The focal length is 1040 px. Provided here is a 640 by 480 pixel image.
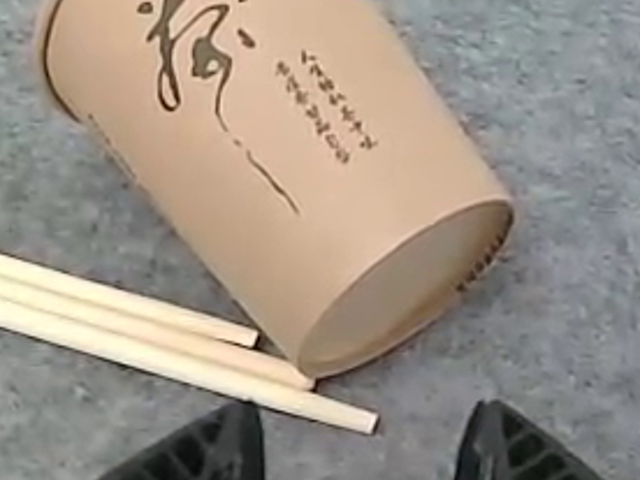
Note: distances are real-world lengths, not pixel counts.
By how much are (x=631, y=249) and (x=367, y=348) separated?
0.076 meters

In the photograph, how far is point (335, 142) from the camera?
188mm

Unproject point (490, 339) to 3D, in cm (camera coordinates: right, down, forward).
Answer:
(3.8, 2.2, 23.1)

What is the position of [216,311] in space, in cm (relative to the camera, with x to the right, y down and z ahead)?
(-2.2, 1.6, 22.8)

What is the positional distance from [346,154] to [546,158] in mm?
96

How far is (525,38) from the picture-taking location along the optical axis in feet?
0.961

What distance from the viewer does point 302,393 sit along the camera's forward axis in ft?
0.699

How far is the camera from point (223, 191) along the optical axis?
197 millimetres

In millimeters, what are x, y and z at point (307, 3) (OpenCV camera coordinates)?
(-2, -45, 197)

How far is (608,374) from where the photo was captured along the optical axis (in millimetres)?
229

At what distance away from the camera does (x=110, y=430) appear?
8.02 inches

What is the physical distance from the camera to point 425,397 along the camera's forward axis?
0.720 feet

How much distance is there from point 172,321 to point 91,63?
55 millimetres

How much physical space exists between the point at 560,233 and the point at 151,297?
0.327 ft

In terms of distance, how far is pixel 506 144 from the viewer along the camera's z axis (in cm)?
26.8

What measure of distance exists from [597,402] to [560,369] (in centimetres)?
1.0

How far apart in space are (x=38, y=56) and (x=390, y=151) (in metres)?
0.079

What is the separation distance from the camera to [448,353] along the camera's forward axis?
0.227 m
